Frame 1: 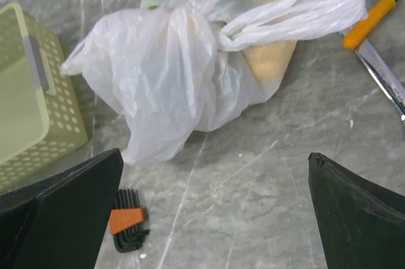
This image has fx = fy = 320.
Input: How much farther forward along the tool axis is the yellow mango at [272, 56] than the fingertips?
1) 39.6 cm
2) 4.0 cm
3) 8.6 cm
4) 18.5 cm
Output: 4)
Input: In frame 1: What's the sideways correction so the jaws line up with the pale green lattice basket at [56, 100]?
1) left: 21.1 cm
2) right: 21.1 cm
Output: 1)
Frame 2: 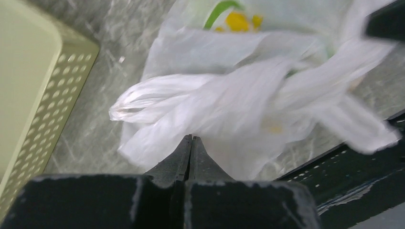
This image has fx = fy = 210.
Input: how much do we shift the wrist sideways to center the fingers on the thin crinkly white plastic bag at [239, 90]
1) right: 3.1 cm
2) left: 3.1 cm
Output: 1)
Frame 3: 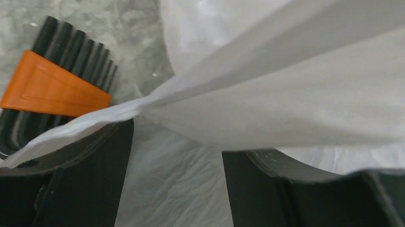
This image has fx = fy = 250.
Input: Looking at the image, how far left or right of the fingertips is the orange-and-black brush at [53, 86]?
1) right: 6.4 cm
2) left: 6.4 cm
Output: 2)
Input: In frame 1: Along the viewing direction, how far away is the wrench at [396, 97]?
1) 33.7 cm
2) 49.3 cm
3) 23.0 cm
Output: 1)
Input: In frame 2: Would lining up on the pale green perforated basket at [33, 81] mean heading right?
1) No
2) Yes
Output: 1)
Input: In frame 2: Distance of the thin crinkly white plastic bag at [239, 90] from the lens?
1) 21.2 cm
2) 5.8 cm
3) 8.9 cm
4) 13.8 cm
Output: 4)
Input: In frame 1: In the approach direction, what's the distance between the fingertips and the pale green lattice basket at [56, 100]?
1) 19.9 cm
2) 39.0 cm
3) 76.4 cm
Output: 1)
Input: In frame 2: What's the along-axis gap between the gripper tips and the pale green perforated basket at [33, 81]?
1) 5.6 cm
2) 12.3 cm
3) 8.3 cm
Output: 2)
